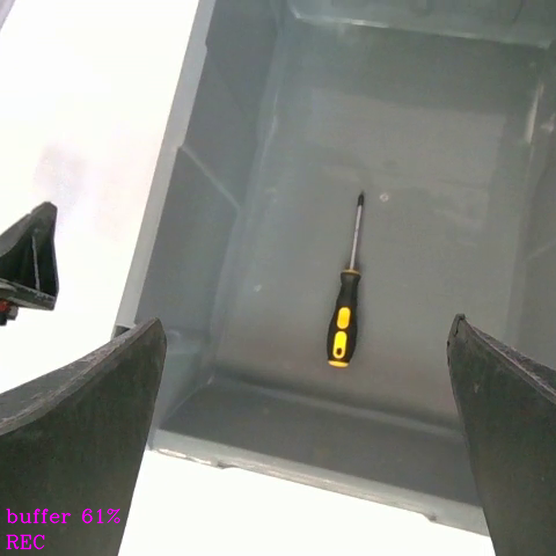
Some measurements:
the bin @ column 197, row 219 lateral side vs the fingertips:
Left.
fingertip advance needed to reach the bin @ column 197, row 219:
188 mm.
